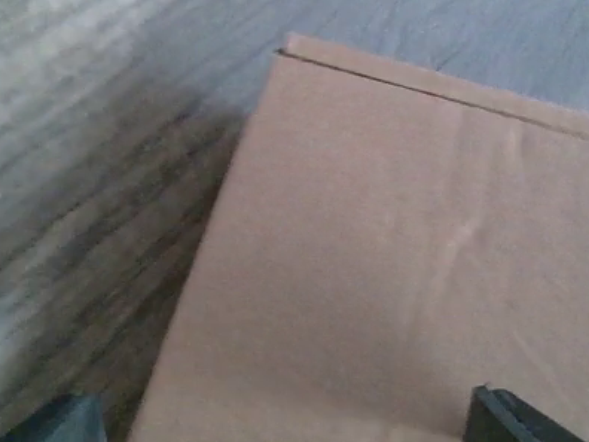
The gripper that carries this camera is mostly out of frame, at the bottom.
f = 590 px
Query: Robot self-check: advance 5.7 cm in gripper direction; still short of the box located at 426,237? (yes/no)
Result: no
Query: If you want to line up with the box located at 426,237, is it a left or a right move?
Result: right
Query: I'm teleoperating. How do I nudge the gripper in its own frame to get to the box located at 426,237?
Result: right by 2.7 cm; up by 2.1 cm; forward by 2.7 cm
